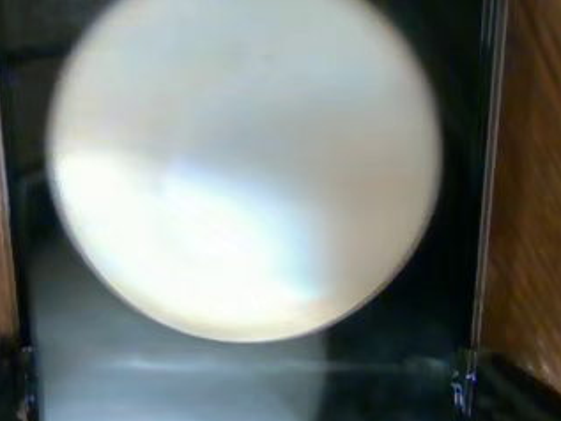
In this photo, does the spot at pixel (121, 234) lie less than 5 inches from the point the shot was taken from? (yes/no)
Yes.
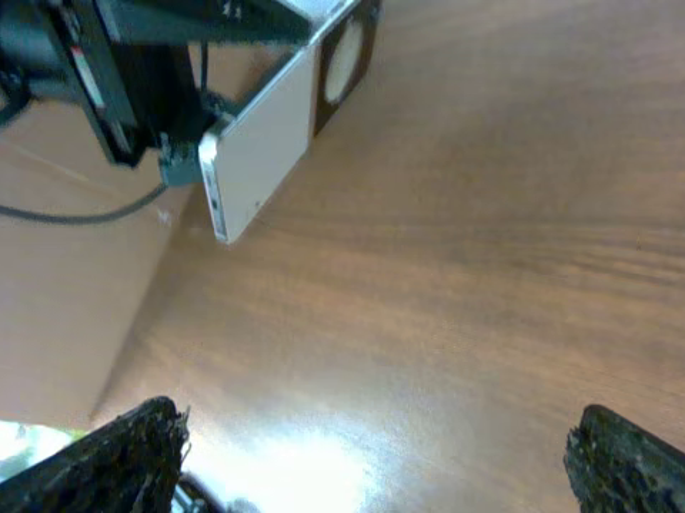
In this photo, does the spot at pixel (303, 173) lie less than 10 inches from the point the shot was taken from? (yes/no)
No.
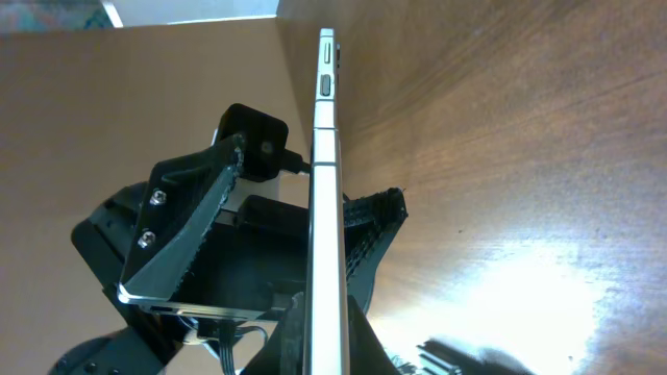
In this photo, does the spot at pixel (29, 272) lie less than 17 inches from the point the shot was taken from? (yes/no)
No.
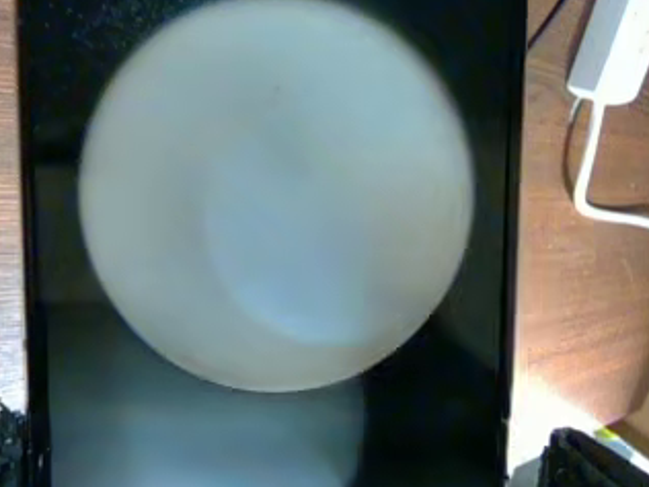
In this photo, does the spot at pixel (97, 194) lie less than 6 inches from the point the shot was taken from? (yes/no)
Yes.
